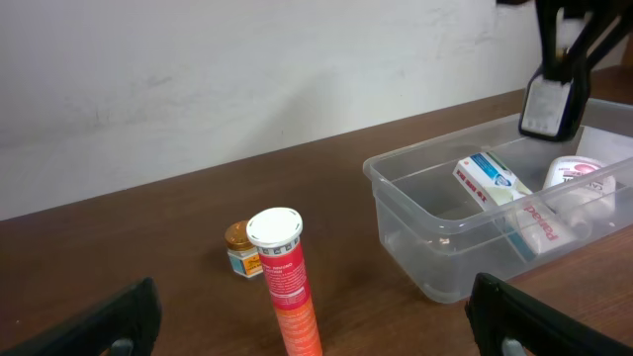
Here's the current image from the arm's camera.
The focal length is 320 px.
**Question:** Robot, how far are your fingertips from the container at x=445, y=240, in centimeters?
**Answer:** 17.9 centimeters

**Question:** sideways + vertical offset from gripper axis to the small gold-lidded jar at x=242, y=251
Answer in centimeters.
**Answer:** Left by 7.6 centimeters, then down by 14.1 centimeters

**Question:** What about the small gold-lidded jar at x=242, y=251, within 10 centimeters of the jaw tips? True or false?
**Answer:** False

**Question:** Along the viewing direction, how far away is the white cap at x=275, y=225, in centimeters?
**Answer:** 18.4 centimeters

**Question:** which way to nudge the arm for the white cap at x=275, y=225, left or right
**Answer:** Left

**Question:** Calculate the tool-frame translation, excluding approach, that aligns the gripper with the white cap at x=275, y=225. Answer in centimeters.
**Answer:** Left by 2.3 centimeters, then down by 3.3 centimeters

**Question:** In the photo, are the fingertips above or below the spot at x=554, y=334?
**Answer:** Above

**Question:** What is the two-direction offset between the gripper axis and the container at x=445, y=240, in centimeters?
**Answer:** Right by 9.8 centimeters, then down by 7.8 centimeters

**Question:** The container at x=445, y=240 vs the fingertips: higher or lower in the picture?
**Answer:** Higher

